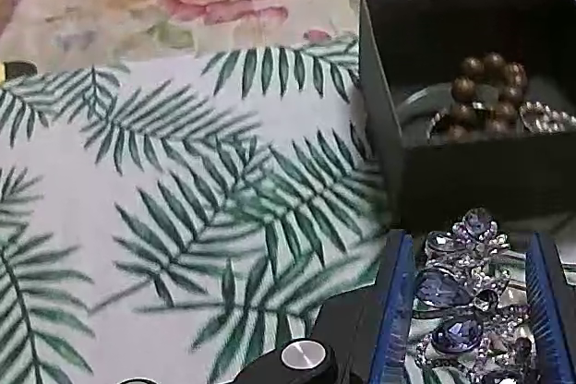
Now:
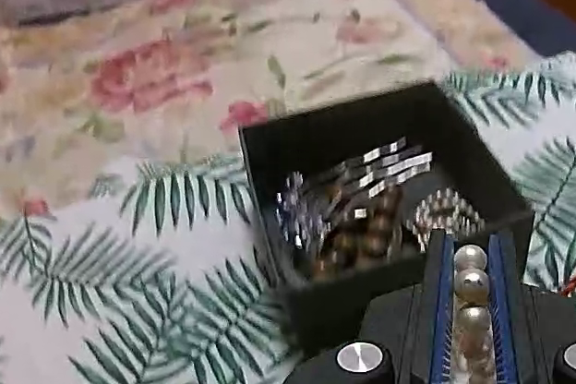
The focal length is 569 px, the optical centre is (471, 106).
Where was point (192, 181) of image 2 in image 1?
[288, 54]
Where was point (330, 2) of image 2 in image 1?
out of view
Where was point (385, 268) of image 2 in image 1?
[519, 140]
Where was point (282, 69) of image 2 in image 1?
hidden
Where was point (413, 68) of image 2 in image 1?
hidden
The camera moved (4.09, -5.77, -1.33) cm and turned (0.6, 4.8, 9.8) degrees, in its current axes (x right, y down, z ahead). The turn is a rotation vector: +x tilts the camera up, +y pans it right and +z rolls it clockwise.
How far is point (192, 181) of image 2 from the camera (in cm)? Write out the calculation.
Match in image 1: (288, 54)
Lens distortion: too large to triangulate
Depth by eye ≈ 35.2 cm
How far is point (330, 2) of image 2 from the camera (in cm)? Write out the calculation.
Match in image 1: out of view, so can't triangulate
Depth by eye ≈ 124.2 cm
